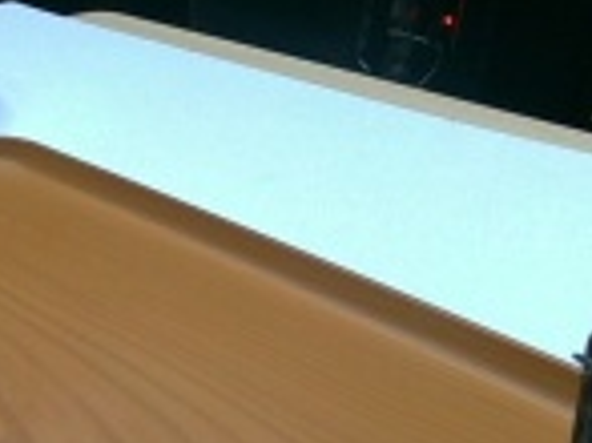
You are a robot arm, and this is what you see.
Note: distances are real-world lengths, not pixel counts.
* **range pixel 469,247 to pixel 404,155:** 10.4 cm
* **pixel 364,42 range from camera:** 193.6 cm
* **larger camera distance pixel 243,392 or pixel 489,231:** Pixel 489,231
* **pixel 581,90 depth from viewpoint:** 189.0 cm
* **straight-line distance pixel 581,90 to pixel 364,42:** 44.2 cm
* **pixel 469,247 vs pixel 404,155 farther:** Pixel 404,155
